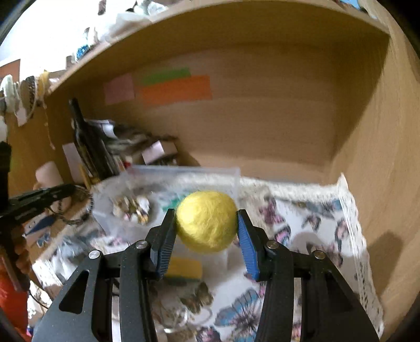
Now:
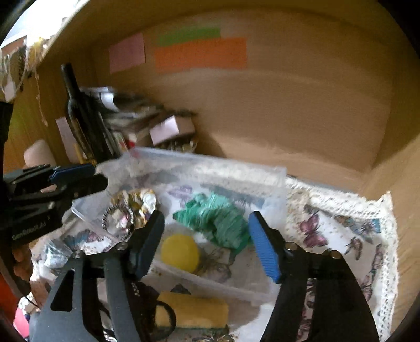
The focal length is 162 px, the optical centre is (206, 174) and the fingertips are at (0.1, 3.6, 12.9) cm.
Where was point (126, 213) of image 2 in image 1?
[127, 213]
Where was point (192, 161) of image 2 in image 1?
[176, 173]
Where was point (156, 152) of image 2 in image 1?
[148, 168]
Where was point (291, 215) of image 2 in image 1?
[253, 205]
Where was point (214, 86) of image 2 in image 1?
[188, 114]
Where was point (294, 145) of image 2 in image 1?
[255, 152]
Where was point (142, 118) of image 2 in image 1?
[136, 144]
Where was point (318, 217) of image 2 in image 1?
[276, 204]
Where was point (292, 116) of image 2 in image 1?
[250, 129]
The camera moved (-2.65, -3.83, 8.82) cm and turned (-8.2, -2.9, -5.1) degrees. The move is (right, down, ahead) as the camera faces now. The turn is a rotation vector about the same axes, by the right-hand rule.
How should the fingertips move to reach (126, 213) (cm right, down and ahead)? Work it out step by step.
Same point in image 1: (127, 213)
Lens distortion: noticeable, but triangulation still works here
Corrected for the turn = (127, 213) rotated by (8.2, 2.9, 5.1) degrees = (136, 182)
Disparity in y = 182 − 213 = -31 px
Pixels from centre = 182 − 174 = 8 px
Depth = (focal length × move down − pixels from centre × move ahead) ÷ disparity = (162 × (-3.83) − 8 × 8.82) ÷ (-31) = (-620.46 − 70.56) ÷ (-31) = -691.02 ÷ (-31) = 22.3 cm
Right of the camera ≈ -12.2 cm
Down from the camera ≈ 6.0 cm
Offset = (right, down, depth) − fingertips = (-12.2, 6.0, 22.3) − (0.1, 3.6, 12.9) = (-12.3, 2.4, 9.4) cm
Would the fingertips close on that exact spot? no
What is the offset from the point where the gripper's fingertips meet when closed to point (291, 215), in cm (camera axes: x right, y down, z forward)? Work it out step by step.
Same point in image 1: (253, 205)
Lens distortion: too large to triangulate
Depth by eye ≈ 21.7 cm
Right of the camera ≈ 13.0 cm
Down from the camera ≈ 6.3 cm
Offset = (right, down, depth) − fingertips = (13.0, 6.3, 21.7) − (0.1, 3.6, 12.9) = (12.9, 2.7, 8.8) cm
Would the fingertips close on that exact spot? no
